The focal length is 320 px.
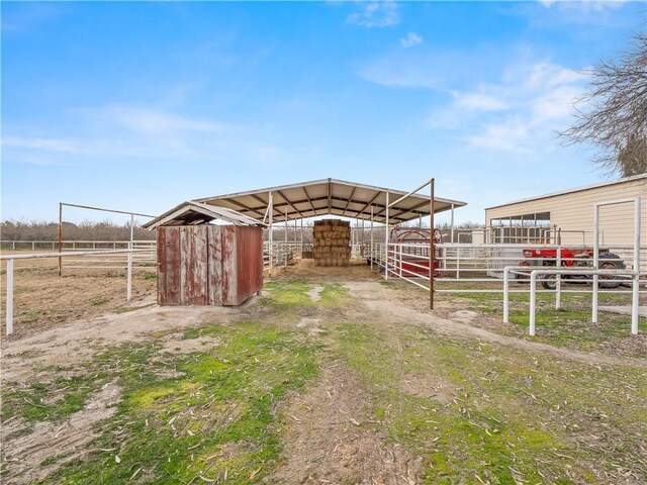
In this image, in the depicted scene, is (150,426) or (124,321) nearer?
(150,426)

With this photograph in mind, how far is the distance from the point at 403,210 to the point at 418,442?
14.7 metres

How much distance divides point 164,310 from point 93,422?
3.39 metres

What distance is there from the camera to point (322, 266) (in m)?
16.9

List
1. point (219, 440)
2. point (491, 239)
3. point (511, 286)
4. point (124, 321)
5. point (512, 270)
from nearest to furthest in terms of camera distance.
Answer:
point (219, 440), point (124, 321), point (512, 270), point (511, 286), point (491, 239)

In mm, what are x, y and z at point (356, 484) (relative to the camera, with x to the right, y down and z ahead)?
(173, 1273, 1673)

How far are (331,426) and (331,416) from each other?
13cm

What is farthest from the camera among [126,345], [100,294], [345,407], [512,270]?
[100,294]

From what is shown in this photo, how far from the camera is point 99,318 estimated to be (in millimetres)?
5016

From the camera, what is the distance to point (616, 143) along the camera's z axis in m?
7.01

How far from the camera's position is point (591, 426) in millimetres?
2246

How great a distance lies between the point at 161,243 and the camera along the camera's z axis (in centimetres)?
562

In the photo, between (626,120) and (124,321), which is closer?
(124,321)

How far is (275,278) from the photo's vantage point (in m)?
11.1

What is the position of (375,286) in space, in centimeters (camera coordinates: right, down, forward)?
(157, 132, 957)

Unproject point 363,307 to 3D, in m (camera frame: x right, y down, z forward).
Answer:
(0.81, 1.31, 6.41)

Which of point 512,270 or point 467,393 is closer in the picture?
point 467,393

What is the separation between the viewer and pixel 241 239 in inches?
236

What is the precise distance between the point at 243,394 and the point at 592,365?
12.1 feet

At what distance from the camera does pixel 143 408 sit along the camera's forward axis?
7.82ft

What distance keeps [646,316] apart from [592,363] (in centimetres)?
385

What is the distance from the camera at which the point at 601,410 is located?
8.10 feet

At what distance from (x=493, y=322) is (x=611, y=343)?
144 cm
